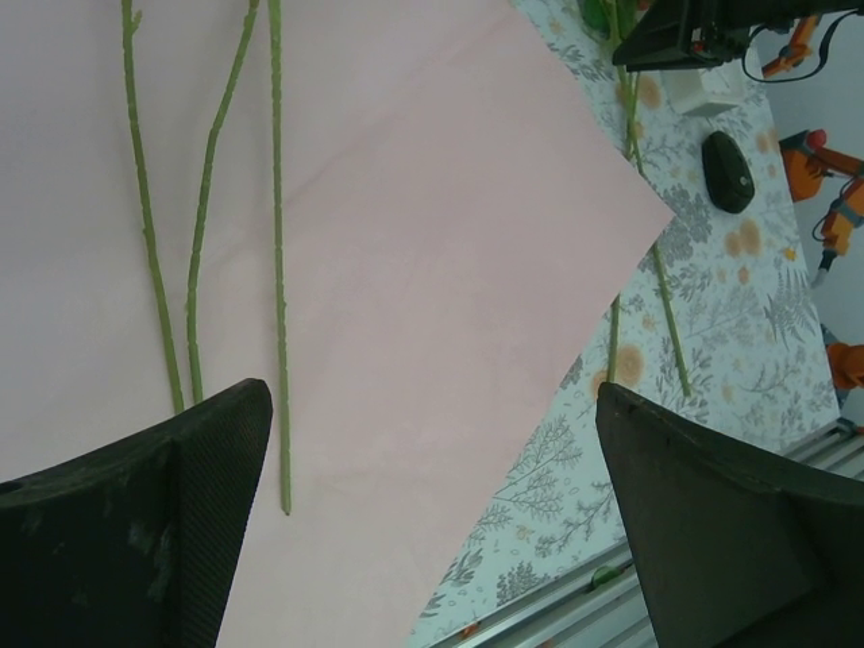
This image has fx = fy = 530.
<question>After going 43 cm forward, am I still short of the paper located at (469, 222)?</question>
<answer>no</answer>
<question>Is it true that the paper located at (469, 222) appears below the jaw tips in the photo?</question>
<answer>no</answer>
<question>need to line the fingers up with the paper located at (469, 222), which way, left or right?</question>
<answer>right</answer>
